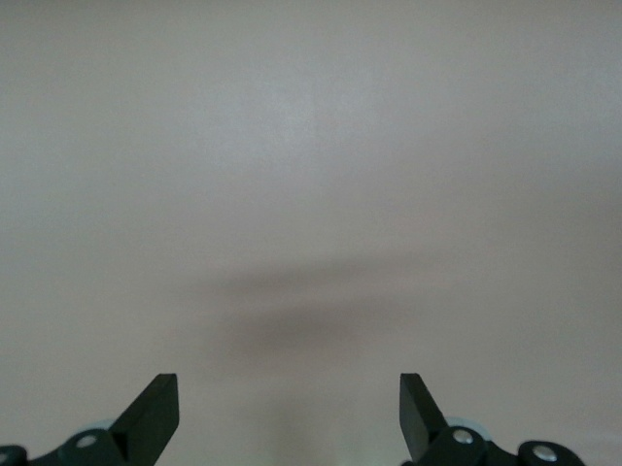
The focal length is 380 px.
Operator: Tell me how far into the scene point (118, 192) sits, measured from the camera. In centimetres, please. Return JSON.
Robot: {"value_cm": 57.6}
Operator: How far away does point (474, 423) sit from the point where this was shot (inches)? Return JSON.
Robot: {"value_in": 25.6}
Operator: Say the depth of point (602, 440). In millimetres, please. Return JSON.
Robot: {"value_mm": 656}
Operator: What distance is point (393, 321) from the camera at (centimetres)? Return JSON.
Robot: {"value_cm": 61.8}
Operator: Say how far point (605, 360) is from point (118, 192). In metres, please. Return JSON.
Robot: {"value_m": 0.848}
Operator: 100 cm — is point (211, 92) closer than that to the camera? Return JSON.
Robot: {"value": true}
